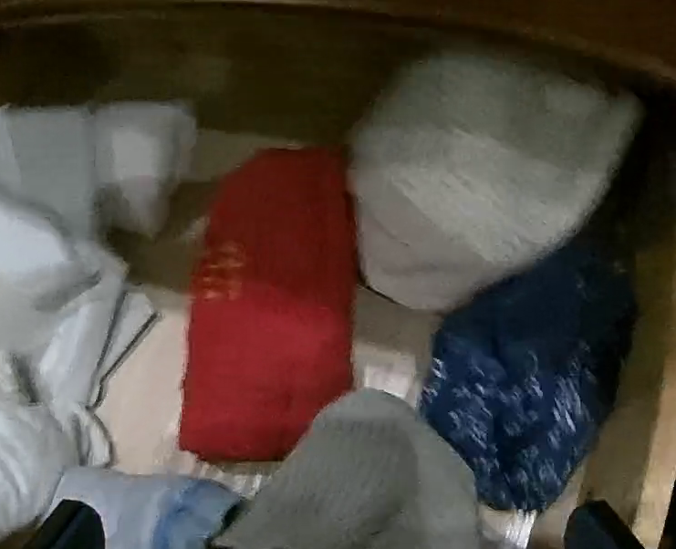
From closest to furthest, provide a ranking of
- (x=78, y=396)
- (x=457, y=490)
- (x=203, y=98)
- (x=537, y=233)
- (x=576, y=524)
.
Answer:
(x=576, y=524) → (x=457, y=490) → (x=537, y=233) → (x=78, y=396) → (x=203, y=98)

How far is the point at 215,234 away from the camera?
0.199 m

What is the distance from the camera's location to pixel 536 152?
0.166 m

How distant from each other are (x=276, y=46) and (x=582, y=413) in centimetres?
22.8

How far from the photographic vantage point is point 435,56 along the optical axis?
0.597ft

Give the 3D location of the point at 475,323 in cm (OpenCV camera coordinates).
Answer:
(4.3, 1.5, 17.1)

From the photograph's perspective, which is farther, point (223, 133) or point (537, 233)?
point (223, 133)

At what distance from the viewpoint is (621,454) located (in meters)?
0.149

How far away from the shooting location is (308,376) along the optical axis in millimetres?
186

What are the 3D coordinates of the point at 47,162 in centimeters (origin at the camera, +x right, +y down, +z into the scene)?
(-11.8, -4.9, 20.7)

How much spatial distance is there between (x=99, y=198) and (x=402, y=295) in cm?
13.2

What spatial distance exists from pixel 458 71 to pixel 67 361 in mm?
191

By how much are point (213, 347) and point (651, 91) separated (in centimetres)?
17.7

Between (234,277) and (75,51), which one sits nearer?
(234,277)

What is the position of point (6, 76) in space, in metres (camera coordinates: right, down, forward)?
(-0.189, -0.120, 0.271)

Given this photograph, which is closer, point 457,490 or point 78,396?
point 457,490

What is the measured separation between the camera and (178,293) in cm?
23.2

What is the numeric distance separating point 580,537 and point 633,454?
6.1 centimetres

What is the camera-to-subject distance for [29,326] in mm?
209

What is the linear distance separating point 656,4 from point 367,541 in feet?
0.451

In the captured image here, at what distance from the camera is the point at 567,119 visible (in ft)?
0.538

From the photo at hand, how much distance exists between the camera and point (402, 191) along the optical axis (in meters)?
0.182

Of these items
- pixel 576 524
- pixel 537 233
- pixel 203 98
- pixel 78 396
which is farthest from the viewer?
pixel 203 98
